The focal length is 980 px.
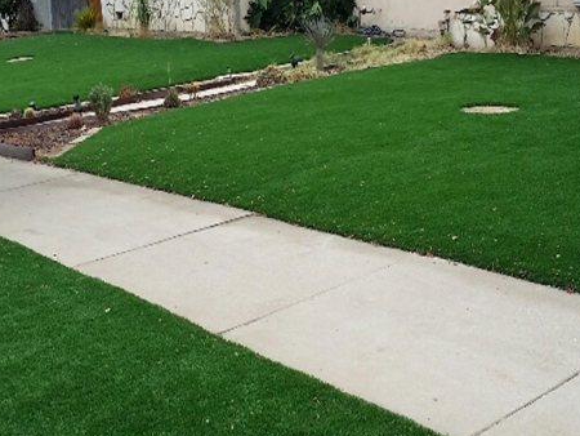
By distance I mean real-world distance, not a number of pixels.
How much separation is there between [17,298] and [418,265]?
259 centimetres

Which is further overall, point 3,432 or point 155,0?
point 155,0

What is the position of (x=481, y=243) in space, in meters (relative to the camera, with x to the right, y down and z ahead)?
(1.29, 0.17, 6.58)

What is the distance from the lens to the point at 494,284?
6.04 meters

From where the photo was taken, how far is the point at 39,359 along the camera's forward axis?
5.22 meters

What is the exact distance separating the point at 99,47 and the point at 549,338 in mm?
18193

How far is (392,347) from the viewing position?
5.24 meters

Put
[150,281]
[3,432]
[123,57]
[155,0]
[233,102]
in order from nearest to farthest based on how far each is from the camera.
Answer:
[3,432] < [150,281] < [233,102] < [123,57] < [155,0]

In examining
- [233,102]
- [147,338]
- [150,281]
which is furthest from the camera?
[233,102]

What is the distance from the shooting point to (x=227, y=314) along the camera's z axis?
5892 millimetres

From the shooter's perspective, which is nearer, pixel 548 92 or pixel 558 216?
pixel 558 216

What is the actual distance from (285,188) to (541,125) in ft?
9.34

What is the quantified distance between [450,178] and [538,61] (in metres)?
6.73

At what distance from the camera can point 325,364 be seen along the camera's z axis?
5064 mm

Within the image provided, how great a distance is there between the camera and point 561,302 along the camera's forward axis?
18.6ft

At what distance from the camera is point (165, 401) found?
4.62 meters

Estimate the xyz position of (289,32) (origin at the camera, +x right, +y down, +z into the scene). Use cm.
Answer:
(-2, -412, 2164)

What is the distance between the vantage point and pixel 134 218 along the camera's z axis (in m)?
8.28

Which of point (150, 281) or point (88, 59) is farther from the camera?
point (88, 59)

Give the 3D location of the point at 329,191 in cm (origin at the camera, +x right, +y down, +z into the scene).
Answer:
(33, -22, 818)

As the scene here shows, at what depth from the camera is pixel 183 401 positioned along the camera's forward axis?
4.61m

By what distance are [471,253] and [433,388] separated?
196cm

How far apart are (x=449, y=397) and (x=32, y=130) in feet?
31.4
